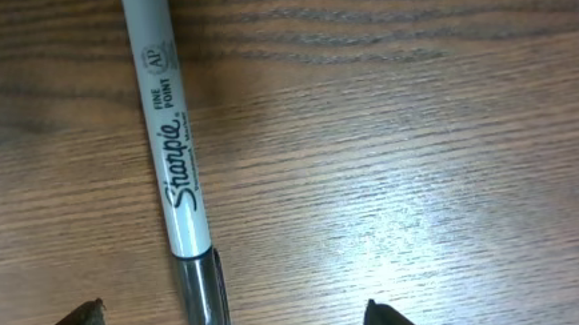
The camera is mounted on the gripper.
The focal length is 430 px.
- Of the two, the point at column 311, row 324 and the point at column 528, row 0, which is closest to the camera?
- the point at column 528, row 0
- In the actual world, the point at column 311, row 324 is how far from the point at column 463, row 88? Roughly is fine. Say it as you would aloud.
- ten centimetres
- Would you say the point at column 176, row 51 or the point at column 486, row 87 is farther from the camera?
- the point at column 486, row 87
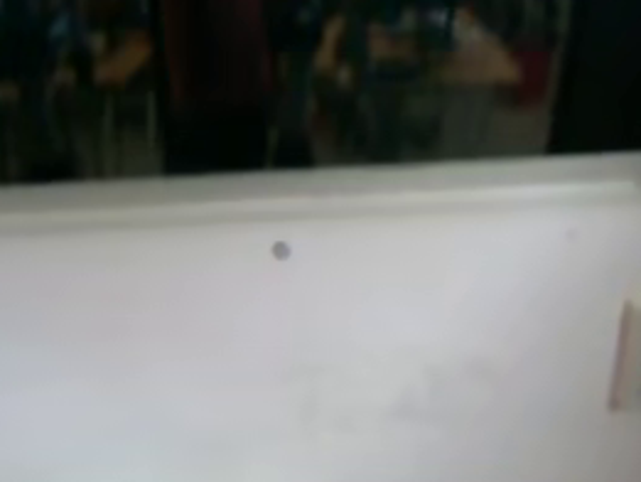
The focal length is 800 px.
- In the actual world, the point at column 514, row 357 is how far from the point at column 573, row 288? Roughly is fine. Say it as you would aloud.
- nine centimetres
